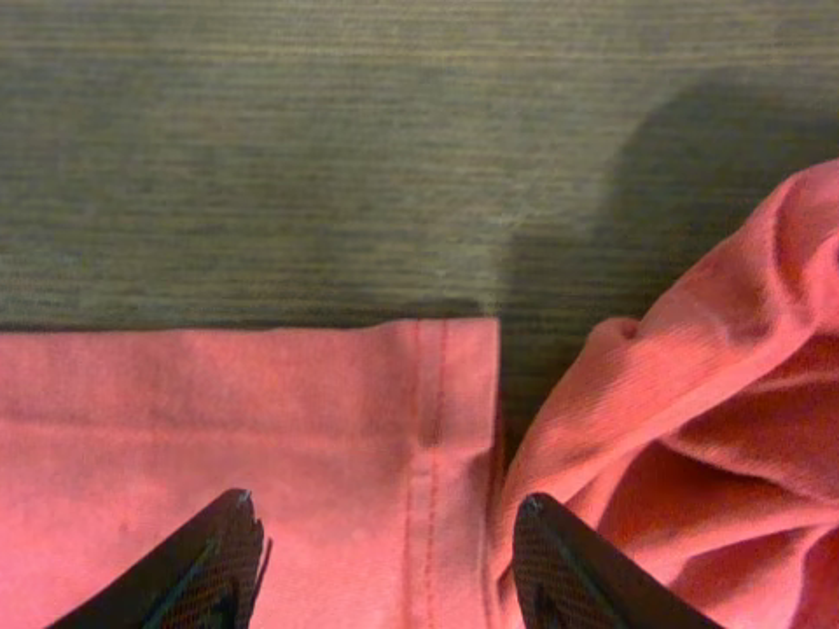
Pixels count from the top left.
Please check if the fingers are aligned to the red cloth at (736,437) within 5 cm. Answer in JSON. Answer: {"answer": false}
Would a 4.8 cm advance of the TCP along its approach vector fall short of the red cloth at (736,437)? Answer in JSON. Answer: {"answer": false}
